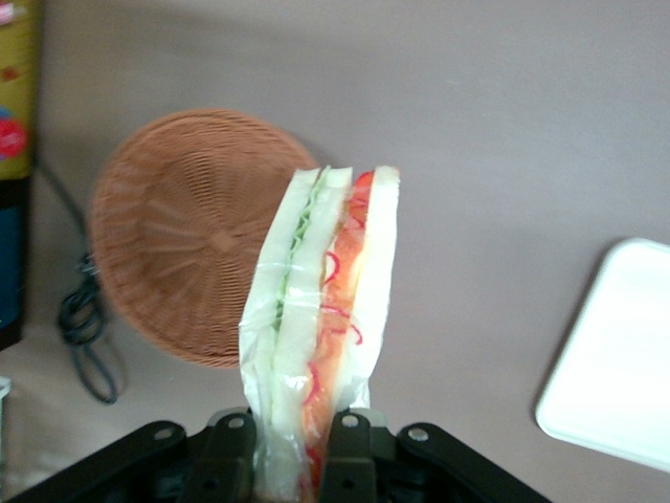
Looking through the camera, the tray near (618,356) is about 48.7 centimetres away.
Looking through the camera, the surface at (646,425) is about 50.6 centimetres away.
Looking through the camera, the surface at (43,353) is about 57.1 centimetres away.
Looking through the camera, the sandwich near (325,314) is about 13.1 centimetres away.
Looking through the camera, the surface at (474,350) is about 50.6 centimetres away.
Looking through the camera, the surface at (229,406) is about 56.3 centimetres away.
The surface at (611,202) is at a depth of 44.8 centimetres.
The distance separating the sandwich near (325,314) and the tray near (618,356) is roughly 50.4 centimetres.
